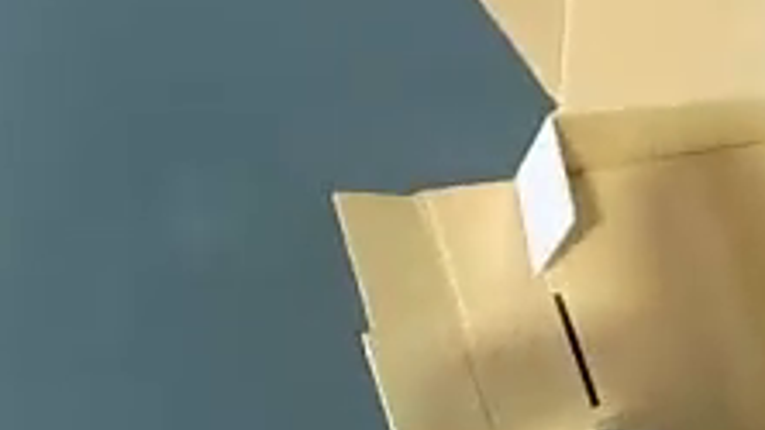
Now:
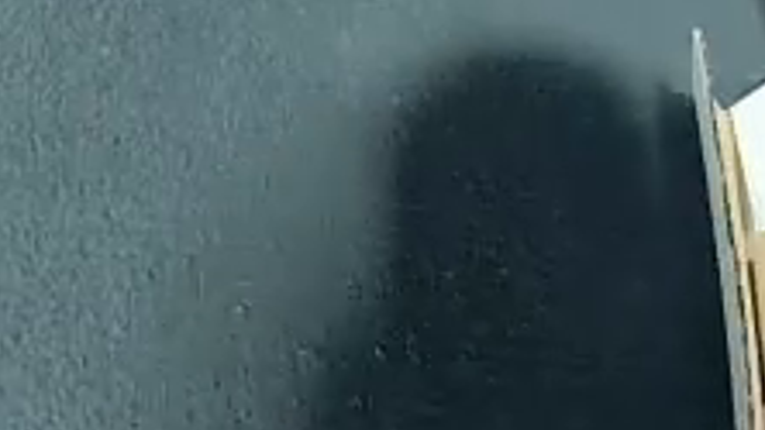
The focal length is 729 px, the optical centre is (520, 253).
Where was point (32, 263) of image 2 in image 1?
[37, 398]
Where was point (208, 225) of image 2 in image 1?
[127, 359]
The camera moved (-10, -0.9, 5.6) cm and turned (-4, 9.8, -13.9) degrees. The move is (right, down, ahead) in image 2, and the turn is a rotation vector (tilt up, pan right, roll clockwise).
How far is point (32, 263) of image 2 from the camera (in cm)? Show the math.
In image 1: (37, 398)
Lens distortion: too large to triangulate
Depth ~ 10.0 cm
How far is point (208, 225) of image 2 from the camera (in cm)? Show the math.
In image 1: (127, 359)
Lens distortion: too large to triangulate
Depth ~ 12.0 cm
